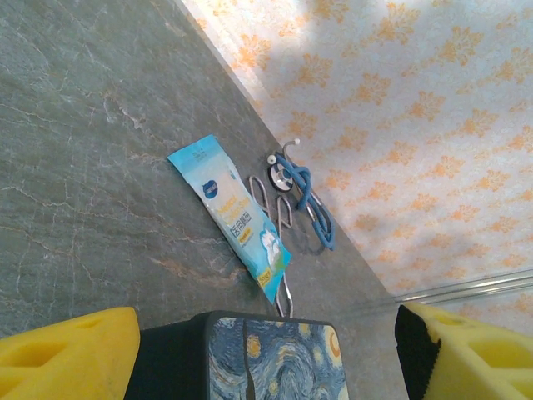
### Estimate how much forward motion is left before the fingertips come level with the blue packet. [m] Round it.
About 0.22 metres

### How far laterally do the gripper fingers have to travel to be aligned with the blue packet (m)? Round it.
0.03 metres left

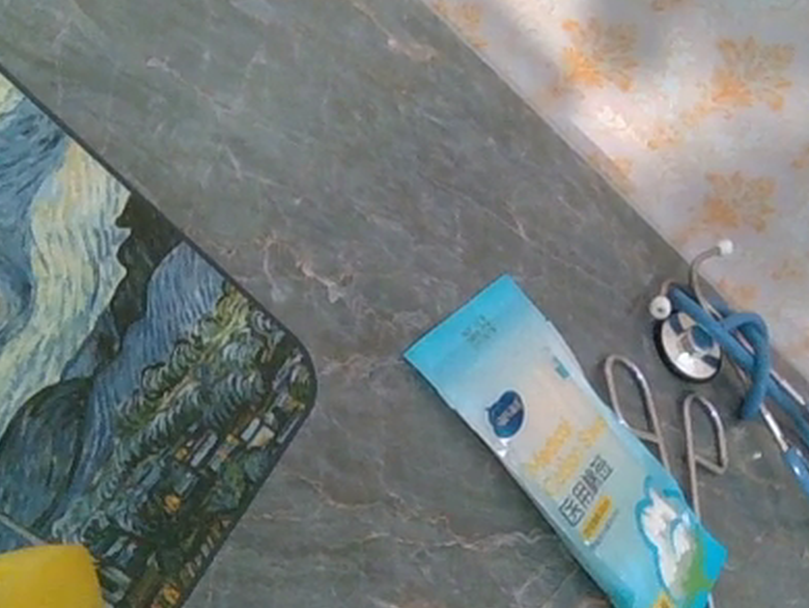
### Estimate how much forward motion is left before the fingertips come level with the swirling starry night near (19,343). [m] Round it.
About 0.06 metres

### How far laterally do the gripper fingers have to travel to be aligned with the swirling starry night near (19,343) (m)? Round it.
0.09 metres left

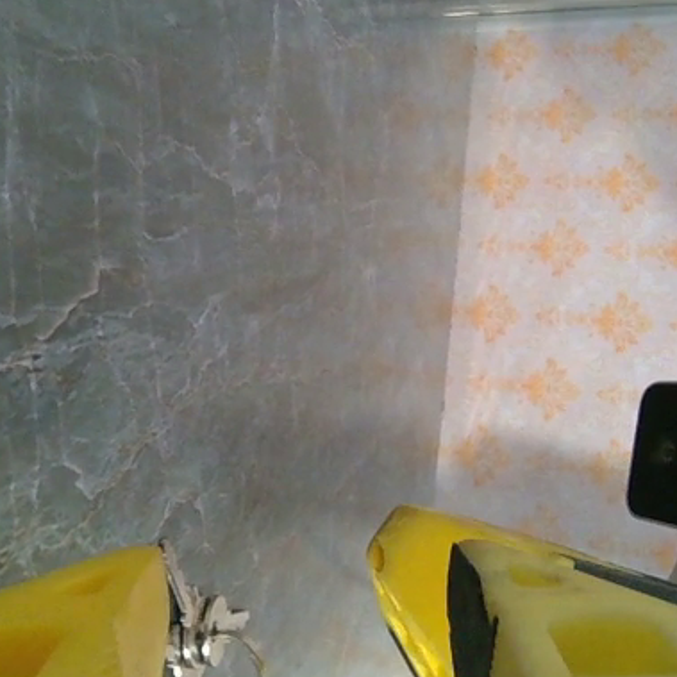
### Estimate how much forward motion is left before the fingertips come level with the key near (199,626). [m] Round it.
About 0.05 metres

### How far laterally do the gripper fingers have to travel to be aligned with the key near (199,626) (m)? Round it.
0.03 metres left

